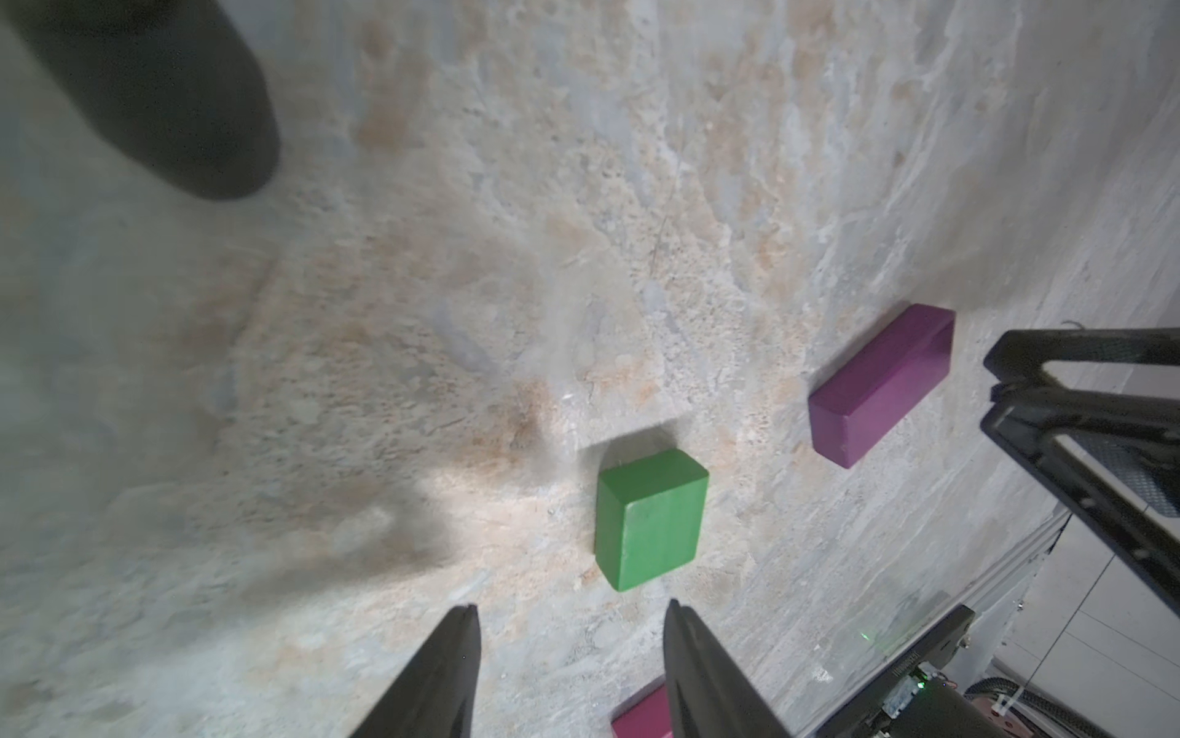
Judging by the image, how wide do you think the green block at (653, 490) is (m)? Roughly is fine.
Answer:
It measures about 0.03 m.
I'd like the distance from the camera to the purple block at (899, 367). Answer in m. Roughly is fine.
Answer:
I'd say 0.14 m.
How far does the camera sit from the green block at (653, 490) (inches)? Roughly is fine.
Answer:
It's roughly 4 in from the lens.
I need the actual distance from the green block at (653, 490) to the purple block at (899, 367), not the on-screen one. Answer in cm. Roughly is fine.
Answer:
About 10 cm.
